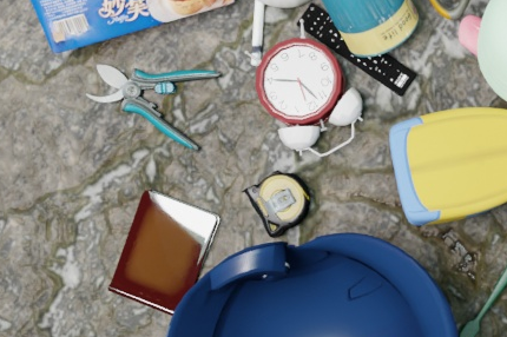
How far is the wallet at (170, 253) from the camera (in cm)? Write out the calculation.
Edges: (185, 202), (146, 306)
Real span parallel to the image plane ≈ 11.8 cm
Span in pixels = sqrt((185 - 146)^2 + (306 - 202)^2) = 111 px
Focal length ≈ 1080 px
Distance from the camera = focal length * real span / span in pixels = 1080 * 11.8 / 111 = 114.8 cm
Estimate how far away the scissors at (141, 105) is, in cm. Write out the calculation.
Edges: (86, 96), (219, 73)
Real span parallel to the image plane ≈ 14.6 cm
Span in pixels = sqrt((219 - 86)^2 + (96 - 73)^2) = 135 px
Distance from the camera = focal length * real span / span in pixels = 1080 * 14.6 / 135 = 116.8 cm
